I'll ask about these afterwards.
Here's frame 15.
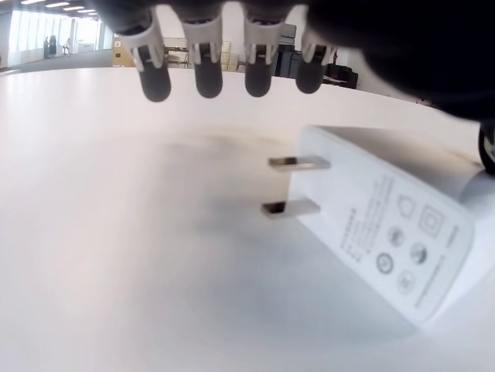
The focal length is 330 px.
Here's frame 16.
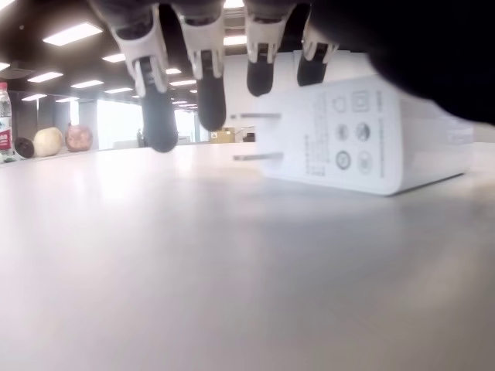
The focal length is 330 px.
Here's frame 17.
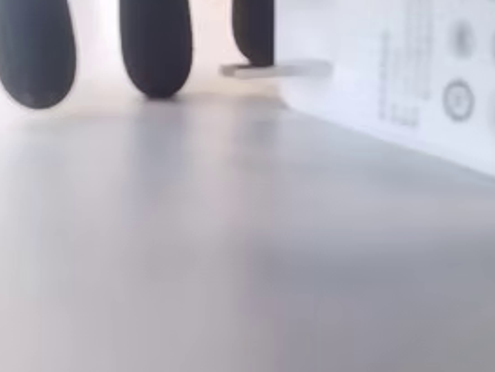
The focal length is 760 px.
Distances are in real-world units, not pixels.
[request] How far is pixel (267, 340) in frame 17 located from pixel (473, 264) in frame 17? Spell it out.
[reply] Two centimetres.
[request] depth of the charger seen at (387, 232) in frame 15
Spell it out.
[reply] Eight centimetres.
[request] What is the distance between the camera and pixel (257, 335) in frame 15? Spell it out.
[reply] Six centimetres.
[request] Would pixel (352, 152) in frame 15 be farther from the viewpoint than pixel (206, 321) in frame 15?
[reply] Yes.
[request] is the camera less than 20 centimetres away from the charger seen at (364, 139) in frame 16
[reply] Yes.
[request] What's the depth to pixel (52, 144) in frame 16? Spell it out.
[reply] Forty-seven centimetres.
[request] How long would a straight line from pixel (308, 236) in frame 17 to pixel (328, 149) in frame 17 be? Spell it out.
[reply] Three centimetres.
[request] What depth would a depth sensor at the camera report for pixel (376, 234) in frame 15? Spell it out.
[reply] Eight centimetres.
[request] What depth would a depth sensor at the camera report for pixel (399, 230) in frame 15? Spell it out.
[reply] Eight centimetres.
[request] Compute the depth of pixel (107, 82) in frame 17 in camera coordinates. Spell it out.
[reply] Fifteen centimetres.
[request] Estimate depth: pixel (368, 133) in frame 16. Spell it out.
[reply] Seven centimetres.
